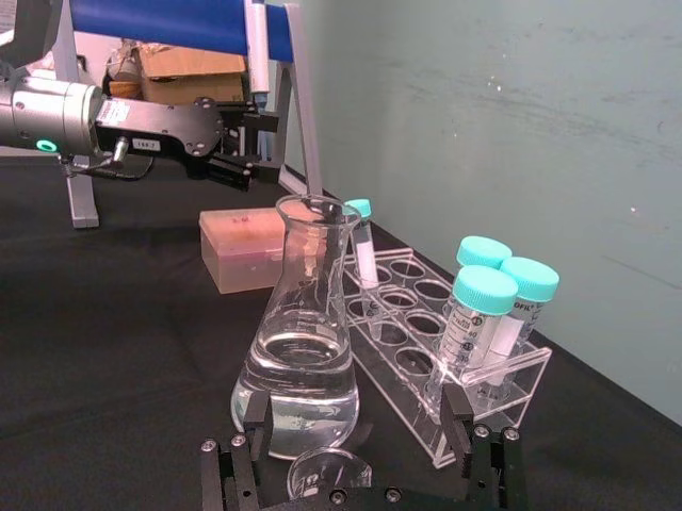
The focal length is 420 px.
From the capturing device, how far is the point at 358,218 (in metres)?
0.219

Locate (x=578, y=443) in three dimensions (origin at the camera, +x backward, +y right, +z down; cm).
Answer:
(-29.9, 17.2, 13.5)

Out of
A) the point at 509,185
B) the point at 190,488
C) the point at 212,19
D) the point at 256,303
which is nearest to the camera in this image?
the point at 190,488

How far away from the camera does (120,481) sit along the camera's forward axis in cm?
22.8

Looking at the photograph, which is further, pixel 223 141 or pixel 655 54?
pixel 655 54

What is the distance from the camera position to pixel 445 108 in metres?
0.939

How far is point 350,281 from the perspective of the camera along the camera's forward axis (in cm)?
43.1

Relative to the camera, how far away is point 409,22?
0.989 m

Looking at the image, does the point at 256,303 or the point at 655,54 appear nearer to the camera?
the point at 256,303

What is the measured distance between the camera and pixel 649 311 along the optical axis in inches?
25.76

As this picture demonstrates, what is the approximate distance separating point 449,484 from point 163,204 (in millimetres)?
490

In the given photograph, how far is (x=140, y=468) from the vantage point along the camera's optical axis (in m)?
0.237

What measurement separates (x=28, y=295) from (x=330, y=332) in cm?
29.2

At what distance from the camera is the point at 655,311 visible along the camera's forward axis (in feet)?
2.122

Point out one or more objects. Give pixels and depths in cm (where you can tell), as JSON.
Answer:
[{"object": "clear rack", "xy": [448, 367]}, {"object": "small beaker", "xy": [325, 471]}, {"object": "conical flask", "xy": [298, 367], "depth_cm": 23.9}]

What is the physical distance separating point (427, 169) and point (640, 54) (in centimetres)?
47.3

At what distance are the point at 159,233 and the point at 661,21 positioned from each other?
73.9 centimetres

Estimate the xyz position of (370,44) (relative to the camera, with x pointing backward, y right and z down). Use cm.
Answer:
(-112.0, 8.3, -57.1)
